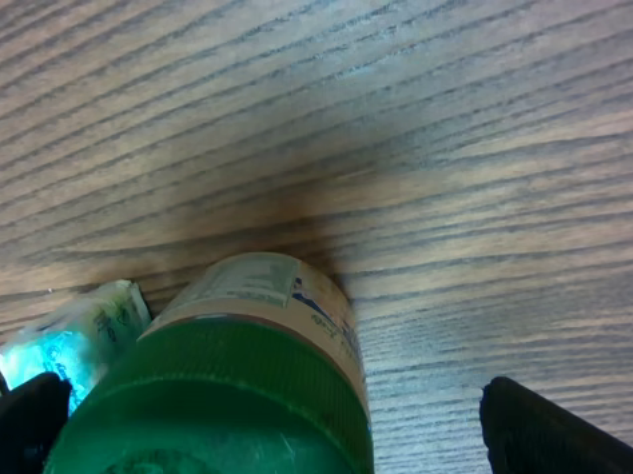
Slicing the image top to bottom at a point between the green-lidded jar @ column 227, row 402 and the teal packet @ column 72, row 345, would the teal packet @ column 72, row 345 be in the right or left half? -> left
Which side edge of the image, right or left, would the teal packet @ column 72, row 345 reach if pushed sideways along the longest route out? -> right
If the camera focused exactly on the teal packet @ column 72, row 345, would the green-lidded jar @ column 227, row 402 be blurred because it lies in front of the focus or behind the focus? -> in front of the focus
